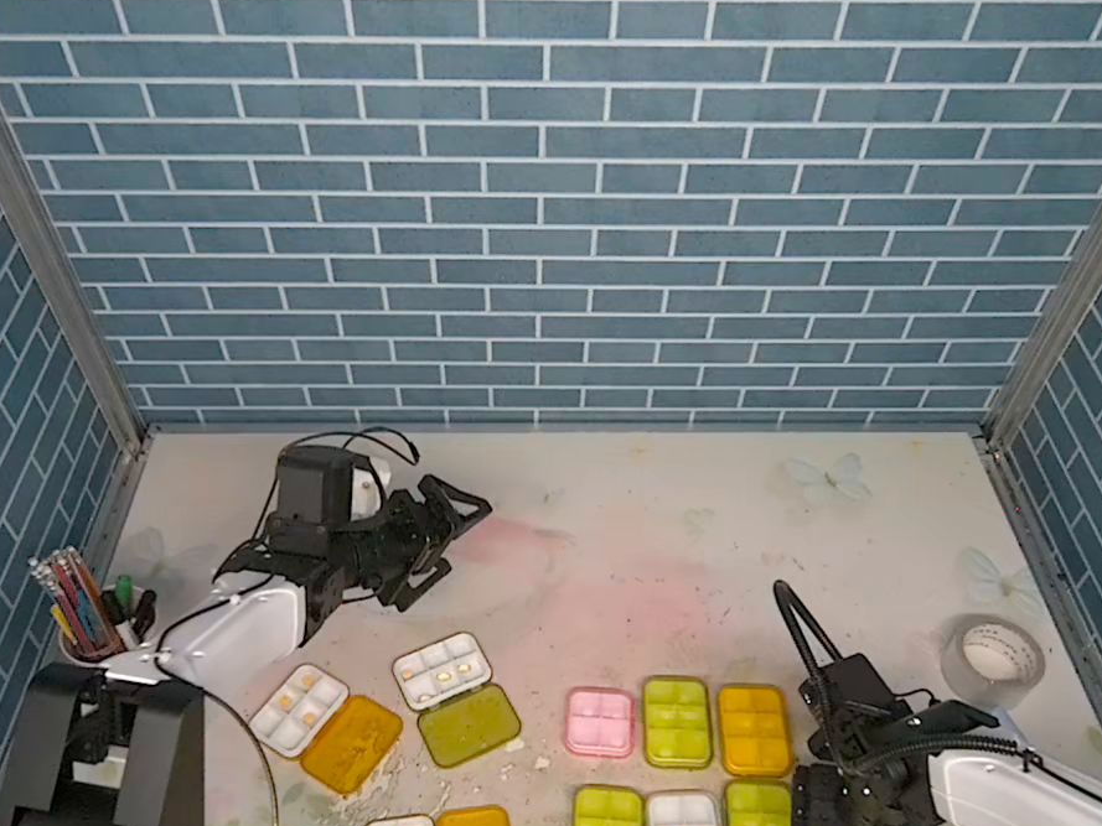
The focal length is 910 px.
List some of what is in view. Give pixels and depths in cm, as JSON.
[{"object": "front green pillbox", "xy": [608, 820], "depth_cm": 88.2}, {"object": "centre left green pillbox", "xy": [462, 712], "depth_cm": 97.2}, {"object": "pink pillbox", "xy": [596, 723], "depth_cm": 94.9}, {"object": "coloured pens bundle", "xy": [97, 621], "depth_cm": 89.6}]
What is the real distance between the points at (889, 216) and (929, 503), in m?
0.377
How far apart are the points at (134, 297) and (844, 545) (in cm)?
92.3
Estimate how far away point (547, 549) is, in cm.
111.2
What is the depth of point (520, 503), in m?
1.162
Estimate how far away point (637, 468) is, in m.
1.203
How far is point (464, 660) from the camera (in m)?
0.999
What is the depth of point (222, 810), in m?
0.901
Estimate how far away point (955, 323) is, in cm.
114.4
